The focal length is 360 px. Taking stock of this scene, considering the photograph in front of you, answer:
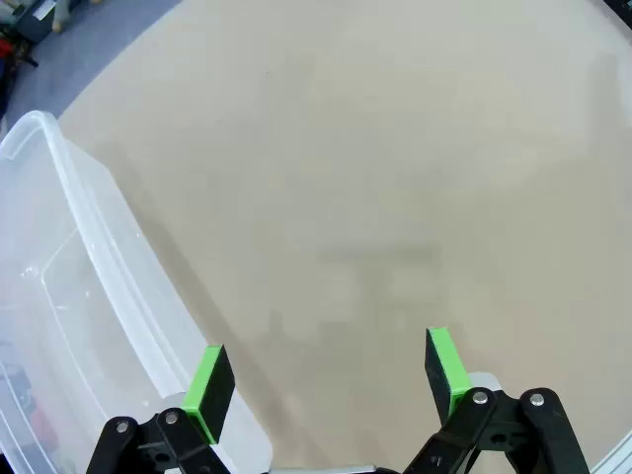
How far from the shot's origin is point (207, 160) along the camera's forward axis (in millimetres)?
270

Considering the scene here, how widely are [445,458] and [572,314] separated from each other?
0.21m

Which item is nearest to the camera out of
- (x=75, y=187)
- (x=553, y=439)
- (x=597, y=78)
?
(x=553, y=439)

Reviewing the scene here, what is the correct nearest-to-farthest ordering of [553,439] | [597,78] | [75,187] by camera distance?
[553,439] < [75,187] < [597,78]

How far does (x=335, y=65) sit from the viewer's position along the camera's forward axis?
0.862ft

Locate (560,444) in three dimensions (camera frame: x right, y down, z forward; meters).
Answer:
(0.063, 0.052, 0.066)

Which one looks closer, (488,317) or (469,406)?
(469,406)

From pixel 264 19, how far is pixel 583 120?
0.29m

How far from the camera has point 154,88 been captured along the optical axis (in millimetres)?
290

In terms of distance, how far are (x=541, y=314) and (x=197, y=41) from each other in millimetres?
371

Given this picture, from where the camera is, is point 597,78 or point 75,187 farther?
point 597,78

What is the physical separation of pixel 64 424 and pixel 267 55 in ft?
1.32

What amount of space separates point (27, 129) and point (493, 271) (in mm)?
358

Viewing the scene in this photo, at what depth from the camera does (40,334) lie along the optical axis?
0.28 meters

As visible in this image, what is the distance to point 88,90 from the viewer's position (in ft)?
1.02

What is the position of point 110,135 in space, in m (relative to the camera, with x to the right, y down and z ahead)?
(-0.196, -0.102, 0.293)

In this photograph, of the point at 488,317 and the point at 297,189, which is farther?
the point at 297,189

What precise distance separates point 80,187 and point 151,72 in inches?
6.97

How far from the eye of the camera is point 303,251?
249 mm

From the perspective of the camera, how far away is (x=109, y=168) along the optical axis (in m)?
0.29

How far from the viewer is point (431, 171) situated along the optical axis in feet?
0.79

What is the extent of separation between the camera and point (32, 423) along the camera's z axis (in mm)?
205

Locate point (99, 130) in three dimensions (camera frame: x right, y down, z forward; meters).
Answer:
(-0.214, -0.110, 0.297)
